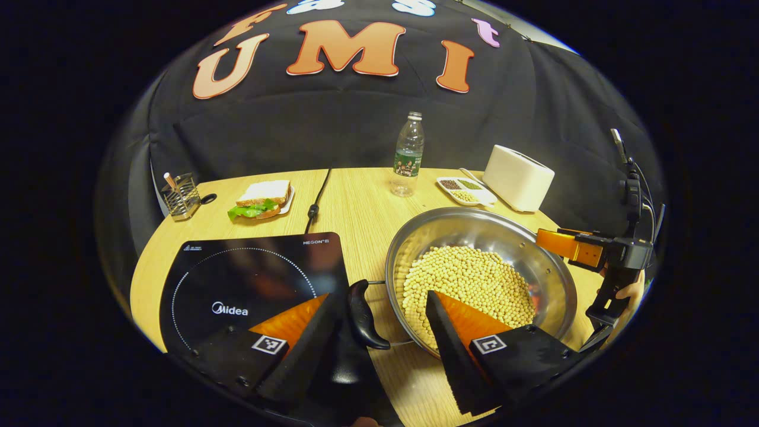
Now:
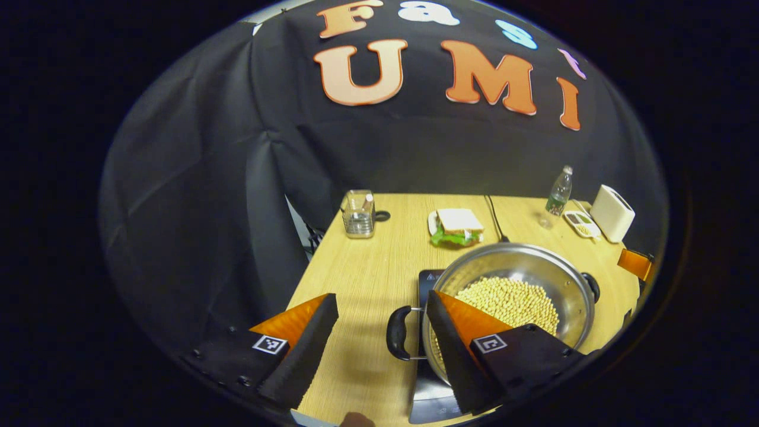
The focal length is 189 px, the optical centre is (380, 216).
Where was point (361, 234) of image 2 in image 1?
[180, 216]
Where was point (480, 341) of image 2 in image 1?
on the gripper
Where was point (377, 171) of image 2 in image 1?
[231, 161]
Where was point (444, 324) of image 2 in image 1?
on the gripper
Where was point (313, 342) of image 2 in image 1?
on the gripper
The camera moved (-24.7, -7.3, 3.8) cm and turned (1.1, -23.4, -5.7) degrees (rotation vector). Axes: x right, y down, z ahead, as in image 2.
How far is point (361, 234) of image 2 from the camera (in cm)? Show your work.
Match in image 1: (180, 216)
Lens distortion: too large to triangulate
Estimated depth ≈ 33.6 cm
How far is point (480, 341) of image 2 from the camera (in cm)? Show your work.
Match in image 1: it moves with the camera, so can't triangulate
Estimated depth ≈ 6.0 cm
